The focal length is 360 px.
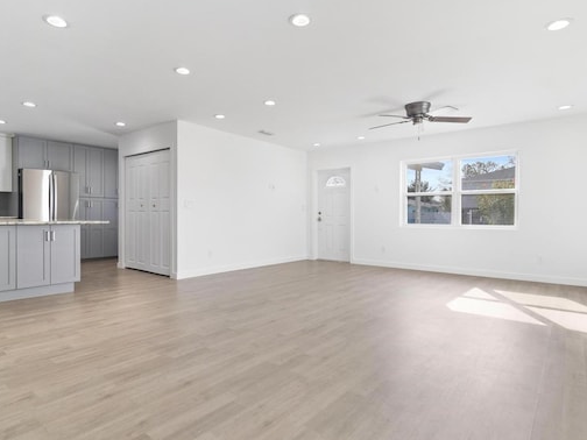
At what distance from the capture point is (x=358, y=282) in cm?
566

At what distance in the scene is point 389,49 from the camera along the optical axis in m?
3.27

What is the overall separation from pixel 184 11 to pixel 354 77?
2.00 meters

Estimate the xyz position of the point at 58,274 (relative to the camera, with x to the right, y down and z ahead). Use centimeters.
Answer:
(-307, 71, 451)

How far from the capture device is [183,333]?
3119 mm

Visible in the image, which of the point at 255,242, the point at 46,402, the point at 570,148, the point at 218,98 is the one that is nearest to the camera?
the point at 46,402

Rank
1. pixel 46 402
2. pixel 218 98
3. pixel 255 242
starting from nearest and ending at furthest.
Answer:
pixel 46 402, pixel 218 98, pixel 255 242

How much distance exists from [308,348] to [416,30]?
2.69 m

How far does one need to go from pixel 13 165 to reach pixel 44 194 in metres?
0.83

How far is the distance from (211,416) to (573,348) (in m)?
2.89

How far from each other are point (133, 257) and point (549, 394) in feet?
20.6

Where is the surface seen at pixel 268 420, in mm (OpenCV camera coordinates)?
(-132, 1024, 1848)

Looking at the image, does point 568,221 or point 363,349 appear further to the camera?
point 568,221

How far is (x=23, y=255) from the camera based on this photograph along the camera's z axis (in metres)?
4.23

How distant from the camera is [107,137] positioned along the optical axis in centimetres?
697

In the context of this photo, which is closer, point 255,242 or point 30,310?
point 30,310

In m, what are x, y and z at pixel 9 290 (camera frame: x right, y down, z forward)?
(-3.44, 0.85, 4.15)

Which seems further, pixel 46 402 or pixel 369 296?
pixel 369 296

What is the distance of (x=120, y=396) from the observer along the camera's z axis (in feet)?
6.64

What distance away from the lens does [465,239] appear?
6.56 meters

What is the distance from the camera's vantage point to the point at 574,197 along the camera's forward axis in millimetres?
5632

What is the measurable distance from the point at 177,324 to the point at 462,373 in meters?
2.40

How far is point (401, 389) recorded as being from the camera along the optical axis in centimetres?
222
